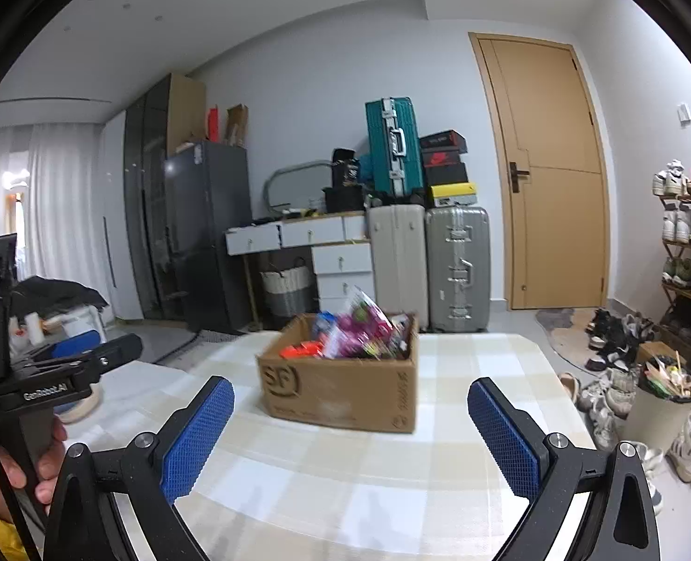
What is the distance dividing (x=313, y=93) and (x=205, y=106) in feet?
4.484

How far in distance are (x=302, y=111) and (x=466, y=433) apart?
112.21 inches

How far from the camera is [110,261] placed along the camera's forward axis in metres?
2.853

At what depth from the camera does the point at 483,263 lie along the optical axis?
5.854 ft

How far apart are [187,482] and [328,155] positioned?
8.750 feet

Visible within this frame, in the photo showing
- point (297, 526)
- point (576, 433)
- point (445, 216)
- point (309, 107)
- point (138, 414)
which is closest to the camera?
point (297, 526)

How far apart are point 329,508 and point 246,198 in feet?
8.869

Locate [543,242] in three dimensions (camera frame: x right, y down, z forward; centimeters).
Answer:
(180.4, -37.7, 215.0)

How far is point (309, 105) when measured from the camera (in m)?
2.379

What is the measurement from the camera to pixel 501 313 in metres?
2.258

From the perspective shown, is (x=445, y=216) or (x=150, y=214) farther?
(x=150, y=214)

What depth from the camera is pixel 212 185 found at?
2141mm

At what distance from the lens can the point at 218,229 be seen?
2218 millimetres

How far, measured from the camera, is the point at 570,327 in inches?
68.52

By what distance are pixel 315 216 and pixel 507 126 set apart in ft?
6.373

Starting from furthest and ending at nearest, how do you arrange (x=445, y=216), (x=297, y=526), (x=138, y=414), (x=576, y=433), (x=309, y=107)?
(x=309, y=107), (x=445, y=216), (x=138, y=414), (x=576, y=433), (x=297, y=526)

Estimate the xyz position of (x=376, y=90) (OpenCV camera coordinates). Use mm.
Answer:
(270, -1771, 2225)

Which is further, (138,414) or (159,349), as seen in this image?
(159,349)

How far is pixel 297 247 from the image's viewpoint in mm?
2221

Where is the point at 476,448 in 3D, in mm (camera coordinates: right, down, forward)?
(160, 203, 278)

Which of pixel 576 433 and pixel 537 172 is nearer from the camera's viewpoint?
pixel 576 433

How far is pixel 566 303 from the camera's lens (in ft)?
7.072

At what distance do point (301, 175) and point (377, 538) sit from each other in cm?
255.5
